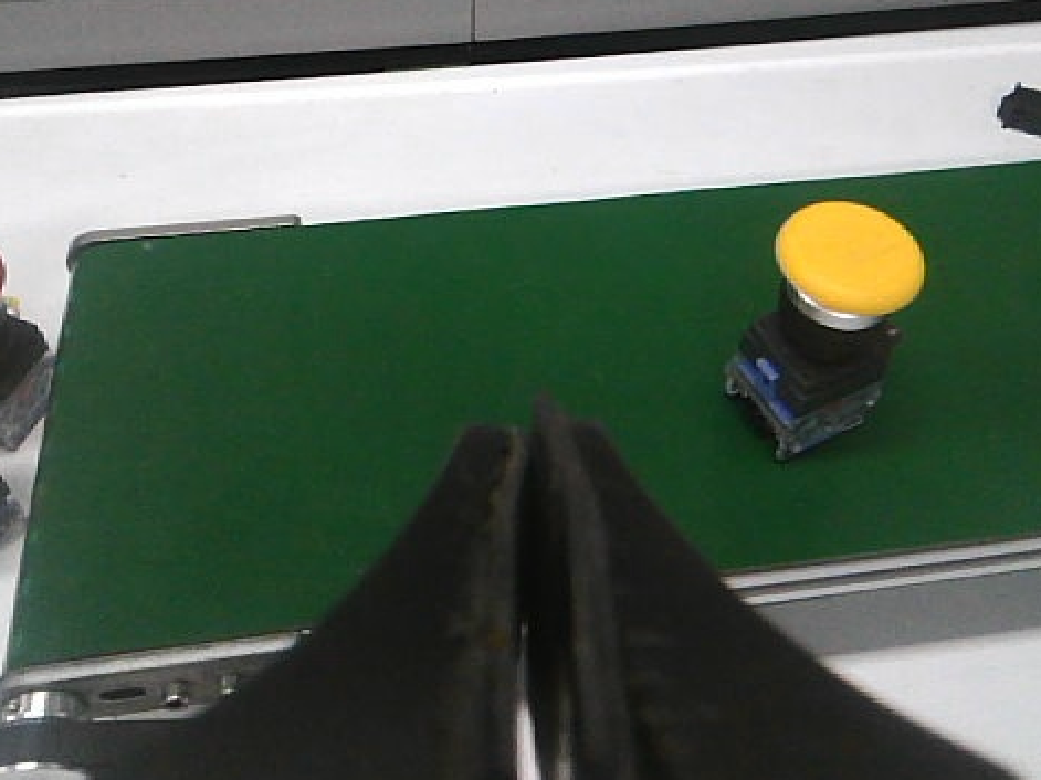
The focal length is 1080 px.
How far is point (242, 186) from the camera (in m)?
0.495
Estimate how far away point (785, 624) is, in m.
0.328
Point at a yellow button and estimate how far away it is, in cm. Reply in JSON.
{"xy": [845, 250], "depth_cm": 28.7}
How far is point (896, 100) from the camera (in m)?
0.551
